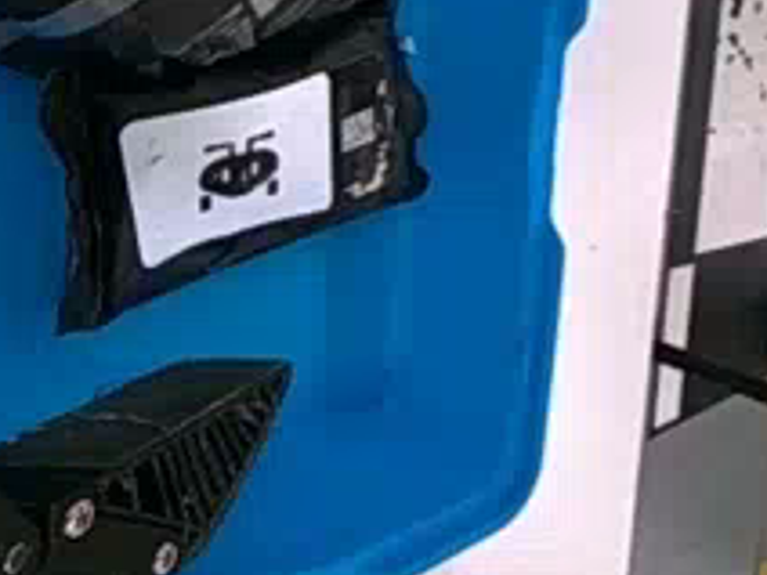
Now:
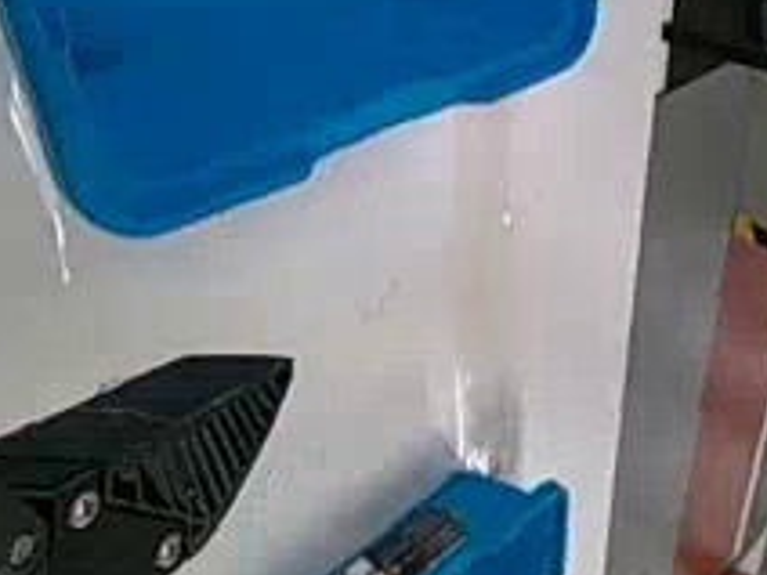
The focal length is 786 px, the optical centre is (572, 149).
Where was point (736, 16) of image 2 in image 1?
[754, 338]
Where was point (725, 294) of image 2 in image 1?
out of view
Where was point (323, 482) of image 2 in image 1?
out of view
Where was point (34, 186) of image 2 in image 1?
out of view
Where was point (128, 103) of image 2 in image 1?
out of view
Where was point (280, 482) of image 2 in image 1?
out of view
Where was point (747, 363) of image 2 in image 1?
out of view
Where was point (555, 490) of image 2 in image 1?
out of view
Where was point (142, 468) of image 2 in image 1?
on the gripper
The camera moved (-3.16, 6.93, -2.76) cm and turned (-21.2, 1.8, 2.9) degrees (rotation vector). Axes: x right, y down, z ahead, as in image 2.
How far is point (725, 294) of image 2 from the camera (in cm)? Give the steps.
Same point in image 1: out of view, so can't triangulate
Estimated depth: about 309.3 cm
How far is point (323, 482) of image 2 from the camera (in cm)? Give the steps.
Same point in image 1: out of view, so can't triangulate
Estimated depth: about 45.3 cm
